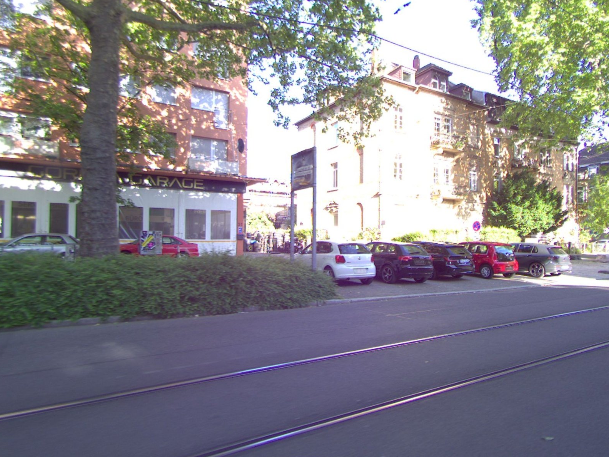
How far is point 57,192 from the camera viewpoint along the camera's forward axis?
60.6ft

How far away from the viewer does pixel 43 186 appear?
18181 mm

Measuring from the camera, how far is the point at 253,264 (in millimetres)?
9268

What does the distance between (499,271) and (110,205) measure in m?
15.6

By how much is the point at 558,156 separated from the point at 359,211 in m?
27.0

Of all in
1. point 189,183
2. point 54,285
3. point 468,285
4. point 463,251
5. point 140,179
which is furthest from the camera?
point 189,183

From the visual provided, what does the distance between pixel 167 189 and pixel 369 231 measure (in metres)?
12.6

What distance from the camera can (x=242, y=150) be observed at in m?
23.1

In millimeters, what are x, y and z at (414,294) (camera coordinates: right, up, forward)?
(3134, -1792, 10726)

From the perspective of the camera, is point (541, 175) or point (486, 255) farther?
point (541, 175)

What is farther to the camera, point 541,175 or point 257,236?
point 541,175

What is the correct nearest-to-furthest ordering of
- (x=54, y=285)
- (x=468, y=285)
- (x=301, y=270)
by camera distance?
(x=54, y=285) → (x=301, y=270) → (x=468, y=285)

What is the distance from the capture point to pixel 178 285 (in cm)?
803

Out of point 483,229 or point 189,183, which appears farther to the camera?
point 483,229

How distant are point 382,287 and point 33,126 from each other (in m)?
15.1

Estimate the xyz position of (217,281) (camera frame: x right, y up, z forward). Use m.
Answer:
(-1.93, -1.13, 8.39)

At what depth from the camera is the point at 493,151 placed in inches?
1498

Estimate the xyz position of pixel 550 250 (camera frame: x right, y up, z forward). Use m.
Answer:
(10.78, -0.93, 16.52)

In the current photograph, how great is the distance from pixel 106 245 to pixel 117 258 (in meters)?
0.89

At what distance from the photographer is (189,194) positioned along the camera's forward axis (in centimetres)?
2164

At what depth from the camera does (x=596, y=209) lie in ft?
135

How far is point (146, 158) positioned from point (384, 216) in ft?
56.0

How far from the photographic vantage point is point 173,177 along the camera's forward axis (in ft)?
69.0
